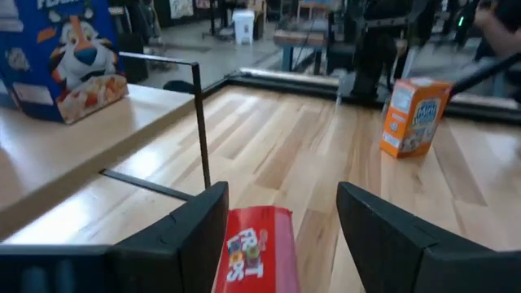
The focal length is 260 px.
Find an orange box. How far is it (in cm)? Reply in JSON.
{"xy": [420, 94], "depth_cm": 38.7}
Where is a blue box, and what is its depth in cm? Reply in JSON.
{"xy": [60, 64], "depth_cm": 18.6}
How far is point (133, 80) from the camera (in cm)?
344.3
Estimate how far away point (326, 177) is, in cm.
39.5
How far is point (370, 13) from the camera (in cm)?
43.3
